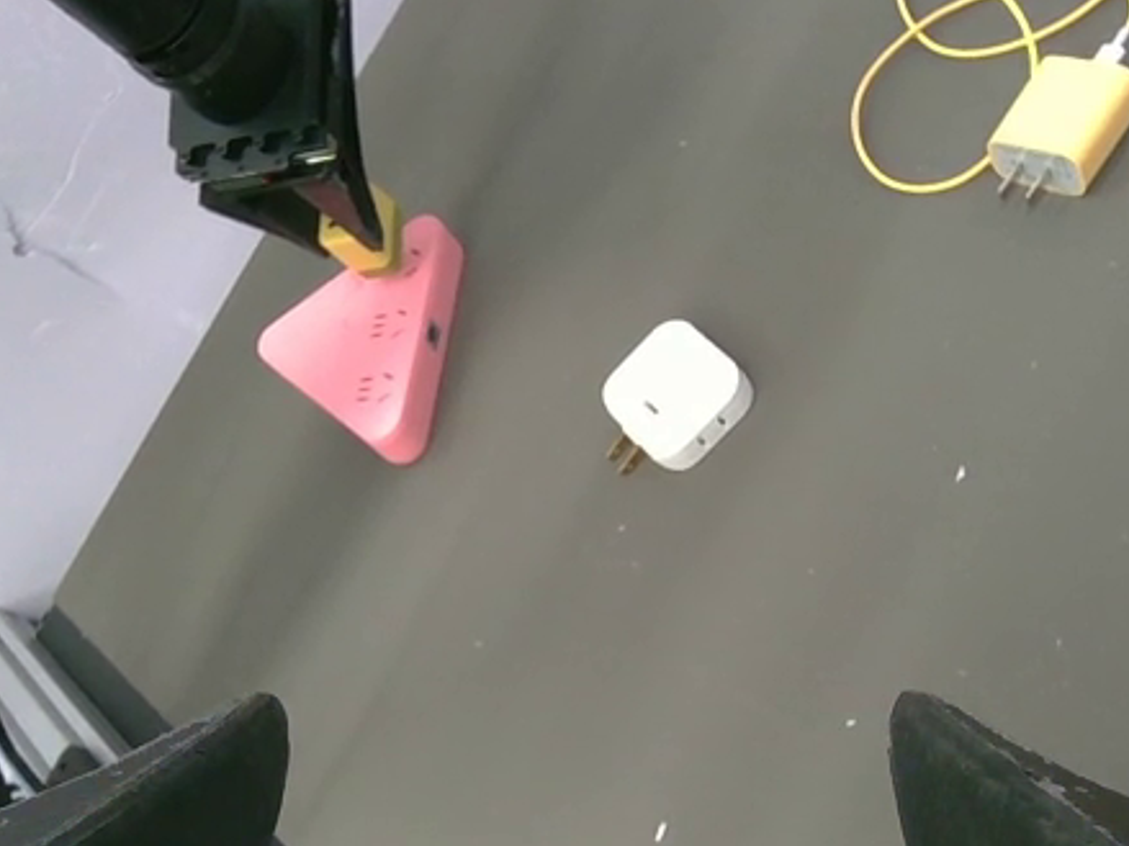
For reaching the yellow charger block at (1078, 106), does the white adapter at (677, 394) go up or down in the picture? Up.
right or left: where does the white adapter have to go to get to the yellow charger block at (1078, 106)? Right.
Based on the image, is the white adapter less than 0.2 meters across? Yes.
